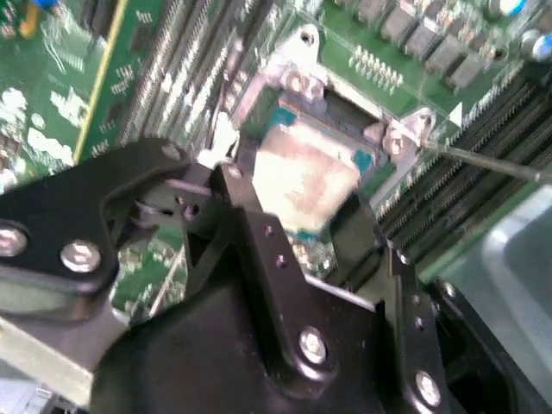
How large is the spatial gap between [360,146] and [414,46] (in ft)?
0.133

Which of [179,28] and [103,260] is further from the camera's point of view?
[179,28]

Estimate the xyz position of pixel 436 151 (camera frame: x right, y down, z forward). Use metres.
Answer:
(0.068, -0.022, 0.143)

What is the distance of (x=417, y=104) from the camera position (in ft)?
0.440

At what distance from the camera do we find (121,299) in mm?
209

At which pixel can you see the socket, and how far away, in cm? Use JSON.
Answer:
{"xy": [345, 107], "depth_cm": 13.5}

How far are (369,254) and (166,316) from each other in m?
0.082

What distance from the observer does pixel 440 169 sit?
0.481ft

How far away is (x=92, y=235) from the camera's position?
0.069 metres

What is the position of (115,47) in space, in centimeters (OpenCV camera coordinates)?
(-4.8, -4.7, 10.2)

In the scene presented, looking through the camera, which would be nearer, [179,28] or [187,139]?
[179,28]

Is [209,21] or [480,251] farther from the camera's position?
[480,251]

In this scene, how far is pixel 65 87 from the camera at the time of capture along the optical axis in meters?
0.141

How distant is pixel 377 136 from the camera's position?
5.51 inches

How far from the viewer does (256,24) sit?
12.2cm

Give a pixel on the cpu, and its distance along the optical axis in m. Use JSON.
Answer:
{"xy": [304, 177], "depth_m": 0.145}

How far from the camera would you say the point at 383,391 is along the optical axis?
0.239 feet

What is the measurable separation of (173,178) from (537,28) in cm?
13.4
